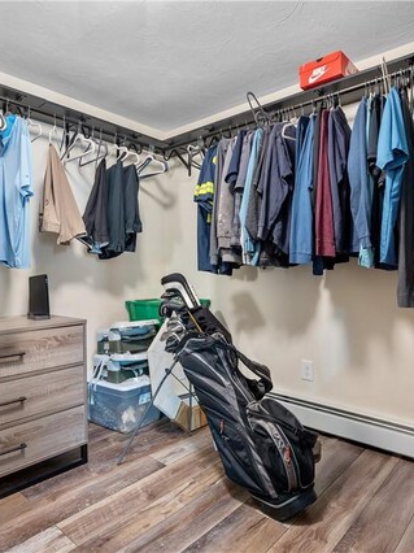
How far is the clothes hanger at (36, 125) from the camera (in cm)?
226.8
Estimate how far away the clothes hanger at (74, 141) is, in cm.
242.4
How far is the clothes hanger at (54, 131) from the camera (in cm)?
234.0
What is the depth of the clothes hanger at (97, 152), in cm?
248.8
